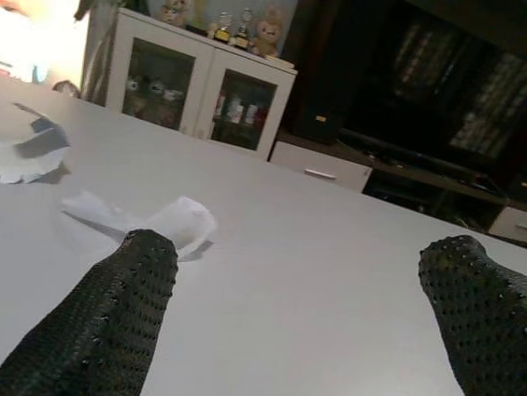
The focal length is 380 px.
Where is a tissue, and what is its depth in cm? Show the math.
Location: (163, 220)
Endpoints: (69, 197), (210, 234)
Size in the image = sqrt((210 - 69)**2 + (234 - 197)**2) = 146 px
True size ~ 15.6 cm
Depth = focal length * true size / size in the image = 380 * 15.6 / 146 = 40.6 cm
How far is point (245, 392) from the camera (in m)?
0.266
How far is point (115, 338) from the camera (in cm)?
6.5
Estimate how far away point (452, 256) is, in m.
0.087
